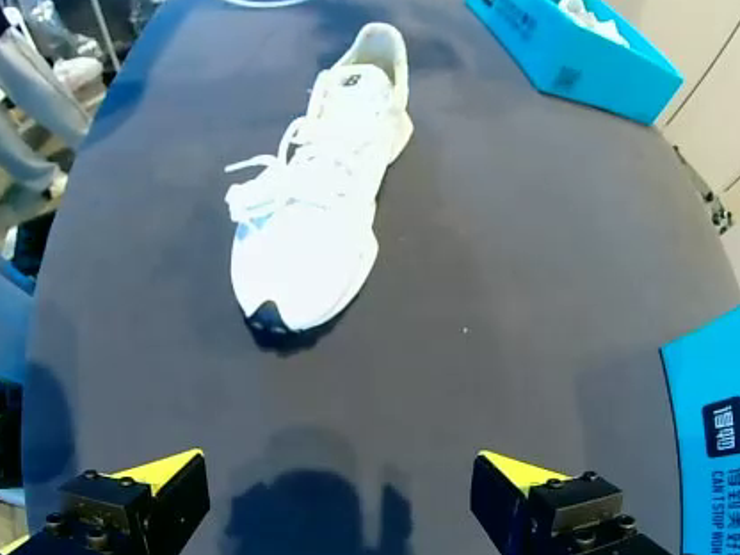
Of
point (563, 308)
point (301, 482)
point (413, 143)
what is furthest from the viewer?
point (413, 143)

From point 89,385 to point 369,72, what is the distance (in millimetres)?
361

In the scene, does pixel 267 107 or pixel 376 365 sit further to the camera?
pixel 267 107

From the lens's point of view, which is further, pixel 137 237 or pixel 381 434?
pixel 137 237

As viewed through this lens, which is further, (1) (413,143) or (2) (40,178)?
(2) (40,178)

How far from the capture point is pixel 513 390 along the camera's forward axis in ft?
0.92

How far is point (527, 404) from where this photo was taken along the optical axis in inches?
10.88

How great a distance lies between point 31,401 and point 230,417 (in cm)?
19.9

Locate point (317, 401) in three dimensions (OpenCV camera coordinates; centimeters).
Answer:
(-3.8, 8.9, 25.8)

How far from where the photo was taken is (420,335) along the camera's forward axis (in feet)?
0.96

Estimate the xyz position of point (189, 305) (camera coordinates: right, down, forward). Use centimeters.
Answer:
(-14.6, 2.0, 27.7)

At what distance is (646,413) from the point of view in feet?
0.94

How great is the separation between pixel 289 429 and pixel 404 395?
0.292 feet

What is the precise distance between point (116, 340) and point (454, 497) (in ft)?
0.97

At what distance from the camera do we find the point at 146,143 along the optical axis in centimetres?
35.4

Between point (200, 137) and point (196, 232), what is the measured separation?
13.0cm

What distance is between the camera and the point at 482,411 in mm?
270

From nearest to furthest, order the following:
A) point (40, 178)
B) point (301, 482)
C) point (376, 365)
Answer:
point (301, 482)
point (376, 365)
point (40, 178)

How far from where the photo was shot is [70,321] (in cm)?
25.4

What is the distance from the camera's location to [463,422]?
264mm

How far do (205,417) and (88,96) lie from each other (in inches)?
89.44

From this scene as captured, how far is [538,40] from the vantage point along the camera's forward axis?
46.1 centimetres

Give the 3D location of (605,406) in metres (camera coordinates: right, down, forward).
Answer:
(0.223, 0.111, 0.284)
